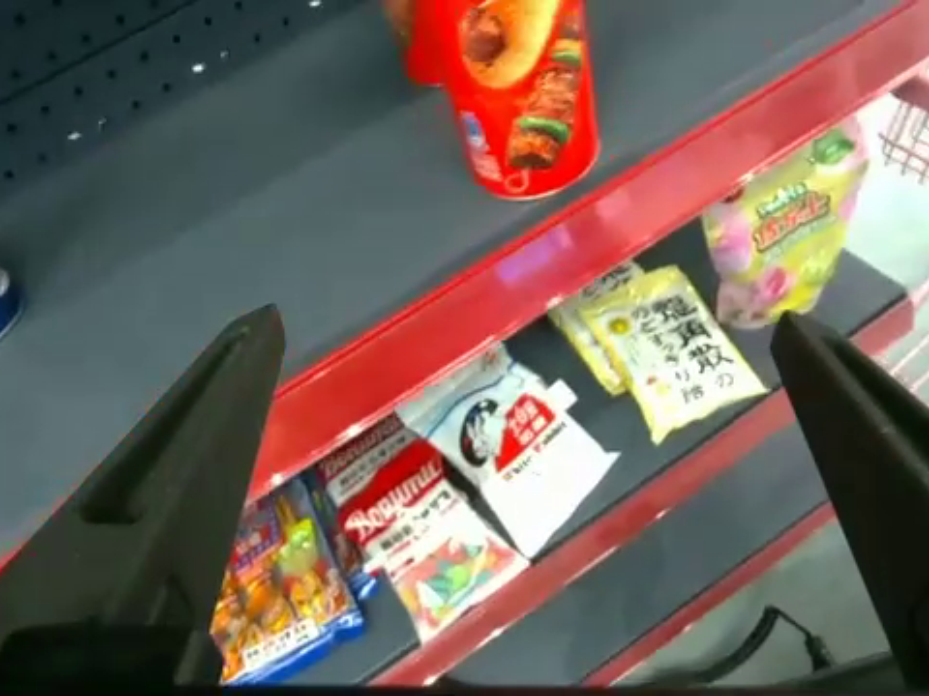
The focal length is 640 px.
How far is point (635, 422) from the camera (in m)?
0.678
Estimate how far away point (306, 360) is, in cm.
28.3
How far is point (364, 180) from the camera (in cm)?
35.0
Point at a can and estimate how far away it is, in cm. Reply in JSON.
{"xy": [513, 41], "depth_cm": 24.4}
